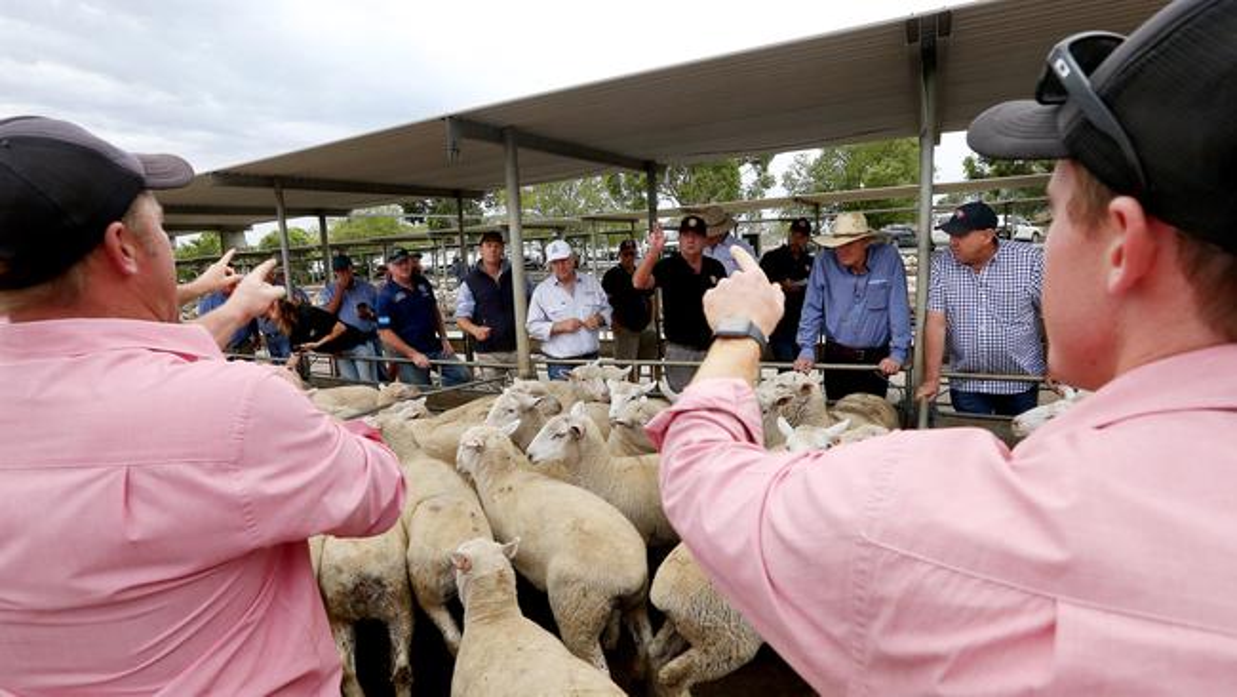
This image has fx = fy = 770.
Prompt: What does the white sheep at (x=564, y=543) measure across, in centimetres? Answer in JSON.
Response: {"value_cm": 41.9}

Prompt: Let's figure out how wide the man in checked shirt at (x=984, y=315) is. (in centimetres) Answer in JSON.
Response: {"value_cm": 50.1}

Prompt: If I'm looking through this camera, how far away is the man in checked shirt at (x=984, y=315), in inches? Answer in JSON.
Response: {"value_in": 135.2}

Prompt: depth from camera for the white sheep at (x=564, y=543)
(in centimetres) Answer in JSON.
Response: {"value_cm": 281.1}

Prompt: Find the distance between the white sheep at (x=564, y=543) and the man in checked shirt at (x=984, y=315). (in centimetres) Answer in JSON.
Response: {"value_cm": 212.4}

